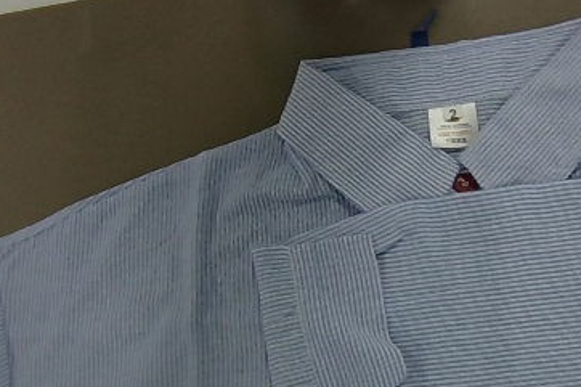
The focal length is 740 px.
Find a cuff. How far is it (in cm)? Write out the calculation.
Pixel: (334, 357)
Endpoints: (271, 379), (402, 359)
Apparent span = √((402 − 271)² + (379 − 359)²) = 133 px
Actual span ≈ 6.7 cm
Distance from the camera = focal length × actual span ÷ apparent span = 740 × 6.7 ÷ 133 = 37.3 cm
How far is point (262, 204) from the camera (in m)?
0.406
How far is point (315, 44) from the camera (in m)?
0.425
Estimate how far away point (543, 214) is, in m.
0.378
